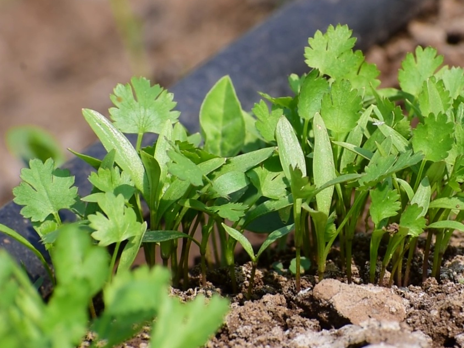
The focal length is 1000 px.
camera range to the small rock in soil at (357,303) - 9.2 in.
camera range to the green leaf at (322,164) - 9.4 in.
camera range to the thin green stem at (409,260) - 9.9 in.
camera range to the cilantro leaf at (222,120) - 10.7 in.
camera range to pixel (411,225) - 9.1 in.
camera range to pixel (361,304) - 9.2 in.
